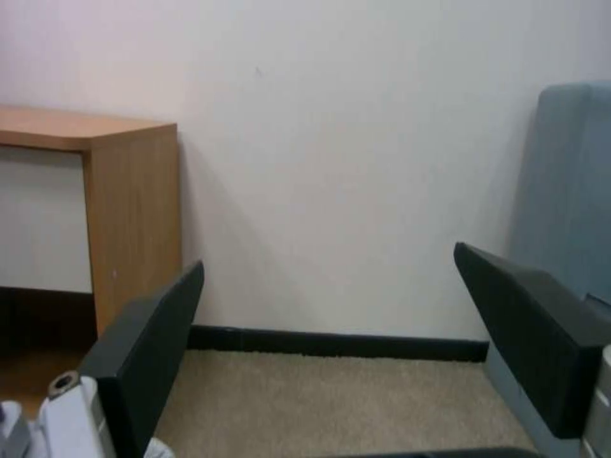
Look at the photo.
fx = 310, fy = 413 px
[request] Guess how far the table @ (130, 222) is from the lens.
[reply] 50.8 cm.
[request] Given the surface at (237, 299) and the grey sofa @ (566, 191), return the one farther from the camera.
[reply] The surface at (237, 299).
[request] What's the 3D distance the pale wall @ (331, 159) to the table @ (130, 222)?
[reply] 43.5 cm.
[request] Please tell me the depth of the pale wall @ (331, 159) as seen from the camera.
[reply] 74.1 cm.
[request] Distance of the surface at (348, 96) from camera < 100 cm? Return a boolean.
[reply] True
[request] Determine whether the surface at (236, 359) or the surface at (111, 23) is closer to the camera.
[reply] The surface at (111, 23).
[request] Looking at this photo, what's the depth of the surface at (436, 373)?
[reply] 84.8 cm.
